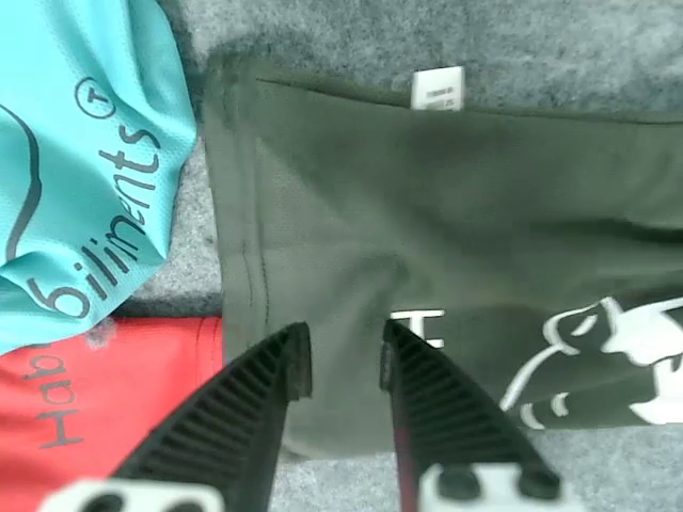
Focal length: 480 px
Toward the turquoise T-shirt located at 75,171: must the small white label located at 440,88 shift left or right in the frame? Left
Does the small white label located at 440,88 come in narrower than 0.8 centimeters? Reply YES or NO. NO
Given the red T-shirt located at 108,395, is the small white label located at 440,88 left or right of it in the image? Right
